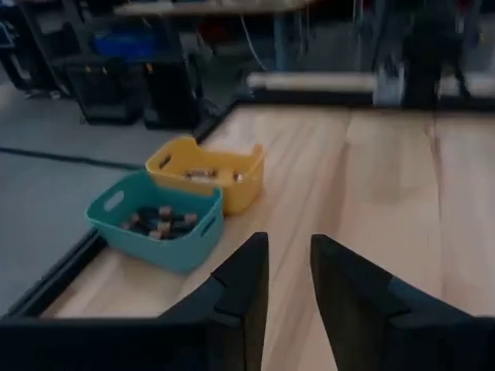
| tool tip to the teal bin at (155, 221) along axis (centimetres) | 29 |
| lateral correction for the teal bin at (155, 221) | left |
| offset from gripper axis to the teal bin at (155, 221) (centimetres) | 14 to the left, then 13 down |
